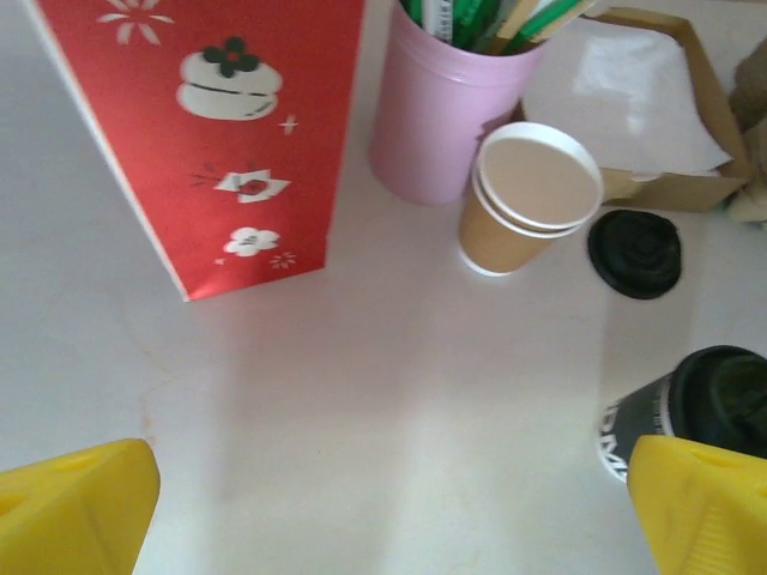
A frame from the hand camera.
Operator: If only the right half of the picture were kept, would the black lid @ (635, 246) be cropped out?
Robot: No.
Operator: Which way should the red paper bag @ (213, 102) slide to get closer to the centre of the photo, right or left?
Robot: Right.
